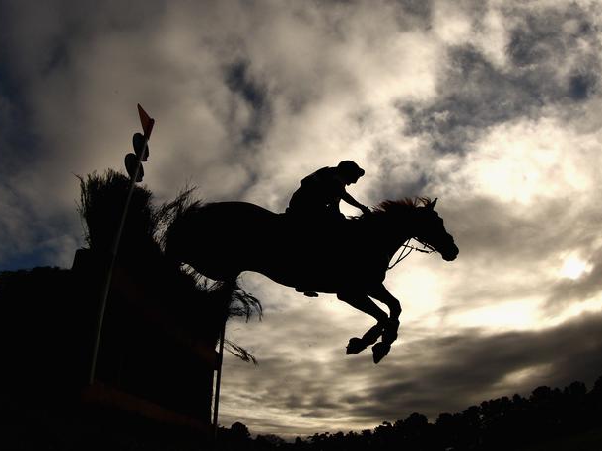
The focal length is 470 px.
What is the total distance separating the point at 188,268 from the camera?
641 centimetres

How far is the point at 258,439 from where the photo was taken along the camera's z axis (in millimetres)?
12052

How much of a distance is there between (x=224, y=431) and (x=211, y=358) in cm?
539

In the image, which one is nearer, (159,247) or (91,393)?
(91,393)

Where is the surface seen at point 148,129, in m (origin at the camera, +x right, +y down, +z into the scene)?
(-1.80, -1.13, 5.59)

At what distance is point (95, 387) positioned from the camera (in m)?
3.87

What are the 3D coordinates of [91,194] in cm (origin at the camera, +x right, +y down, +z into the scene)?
(-242, -36, 550)

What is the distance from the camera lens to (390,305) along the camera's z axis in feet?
20.9

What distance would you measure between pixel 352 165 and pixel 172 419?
3696 millimetres

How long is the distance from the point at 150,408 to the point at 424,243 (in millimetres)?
4153

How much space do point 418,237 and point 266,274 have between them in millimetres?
2323

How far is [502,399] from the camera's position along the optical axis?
9.52 metres

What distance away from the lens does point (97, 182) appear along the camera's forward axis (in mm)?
5579

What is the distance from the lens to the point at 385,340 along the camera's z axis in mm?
6192

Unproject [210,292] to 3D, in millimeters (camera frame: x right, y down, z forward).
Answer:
(-1290, 962, 6755)

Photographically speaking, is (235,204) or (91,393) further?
(235,204)

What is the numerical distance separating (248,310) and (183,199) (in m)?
2.17

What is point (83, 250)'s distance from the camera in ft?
14.5

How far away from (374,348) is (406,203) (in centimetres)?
209

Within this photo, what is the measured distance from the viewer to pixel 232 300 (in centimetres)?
711
